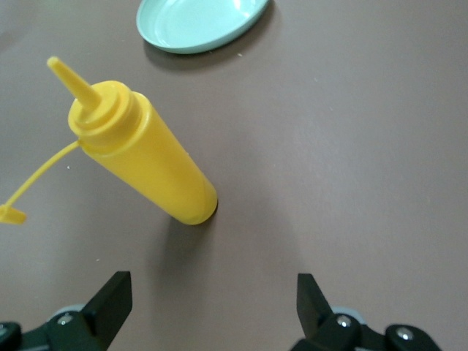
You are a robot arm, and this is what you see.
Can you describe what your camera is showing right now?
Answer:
A yellow squeeze bottle with an attached cap and part of a mint-green dish are on a plain grey-brown surface, with my black gripper fingers at the bottom of the view.
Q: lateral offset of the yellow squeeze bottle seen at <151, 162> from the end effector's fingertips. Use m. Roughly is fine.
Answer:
Left by 0.04 metres
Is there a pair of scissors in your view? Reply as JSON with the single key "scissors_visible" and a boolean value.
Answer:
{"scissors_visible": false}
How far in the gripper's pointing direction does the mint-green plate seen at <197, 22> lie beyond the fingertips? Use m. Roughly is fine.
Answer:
0.27 metres
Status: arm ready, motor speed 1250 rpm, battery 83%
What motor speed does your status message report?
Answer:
1250 rpm
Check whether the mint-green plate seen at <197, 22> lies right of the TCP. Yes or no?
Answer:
No
